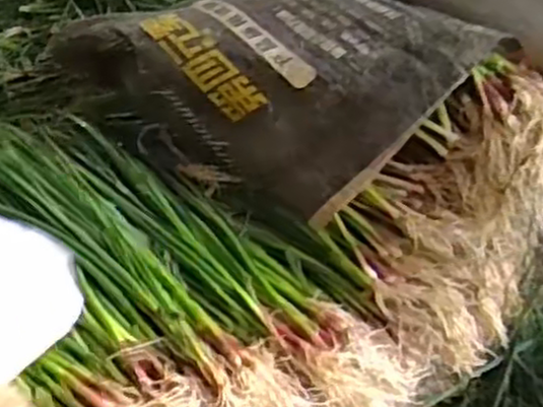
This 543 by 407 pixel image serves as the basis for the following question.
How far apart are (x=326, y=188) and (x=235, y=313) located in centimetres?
19.7

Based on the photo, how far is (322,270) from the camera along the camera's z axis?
96.7 cm

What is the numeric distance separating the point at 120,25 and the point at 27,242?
1.453 ft

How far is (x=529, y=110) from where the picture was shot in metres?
0.92

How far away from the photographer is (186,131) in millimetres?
1048

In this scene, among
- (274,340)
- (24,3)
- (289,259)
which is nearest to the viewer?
(274,340)

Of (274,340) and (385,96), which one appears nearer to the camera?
(274,340)

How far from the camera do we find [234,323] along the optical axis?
866 mm

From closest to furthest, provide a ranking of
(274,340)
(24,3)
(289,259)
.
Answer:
(274,340) → (289,259) → (24,3)

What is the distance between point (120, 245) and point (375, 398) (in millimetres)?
313

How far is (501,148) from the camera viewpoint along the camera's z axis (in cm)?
91.0

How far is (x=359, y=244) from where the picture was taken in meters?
0.95

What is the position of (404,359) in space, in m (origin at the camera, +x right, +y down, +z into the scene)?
(0.147, 0.175, 0.908)

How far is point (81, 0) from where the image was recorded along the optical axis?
1730 mm

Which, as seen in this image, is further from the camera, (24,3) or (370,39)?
(24,3)

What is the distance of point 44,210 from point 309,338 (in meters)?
0.32

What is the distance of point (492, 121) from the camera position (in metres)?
0.93

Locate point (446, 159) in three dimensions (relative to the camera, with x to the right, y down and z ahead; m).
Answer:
(0.204, -0.053, 0.942)

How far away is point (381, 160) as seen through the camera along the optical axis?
952 mm

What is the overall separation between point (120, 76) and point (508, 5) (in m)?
0.56

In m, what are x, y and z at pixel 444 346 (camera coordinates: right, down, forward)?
(0.195, 0.162, 0.927)

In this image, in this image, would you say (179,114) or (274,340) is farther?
(179,114)

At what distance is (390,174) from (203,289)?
0.905 feet
